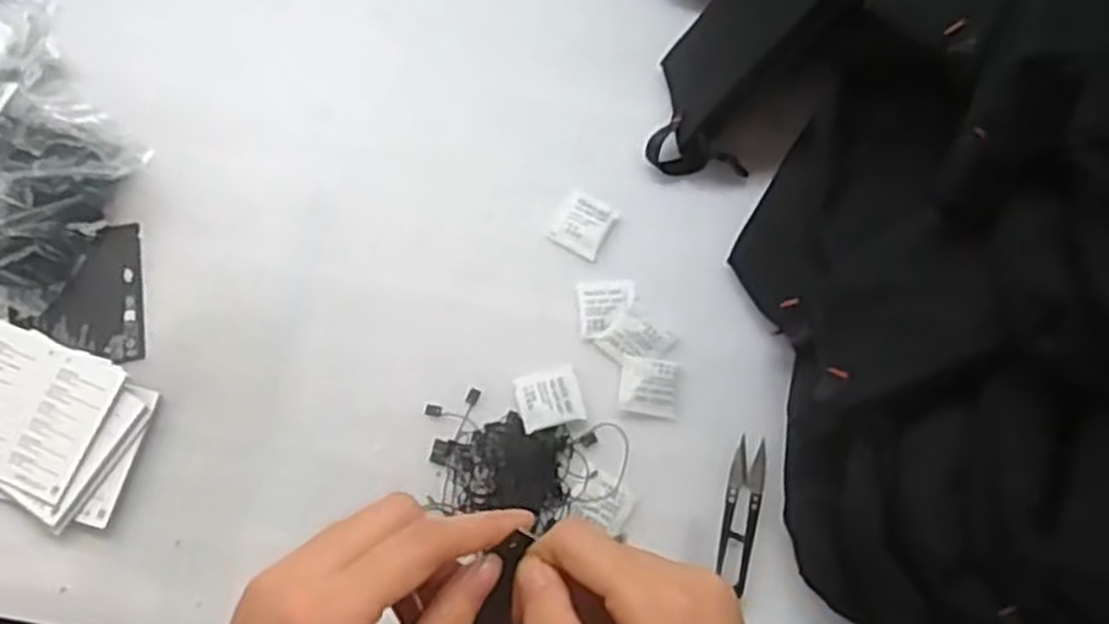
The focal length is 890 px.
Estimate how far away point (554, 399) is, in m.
0.58
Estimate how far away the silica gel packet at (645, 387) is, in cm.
58.8
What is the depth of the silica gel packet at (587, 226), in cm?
62.2
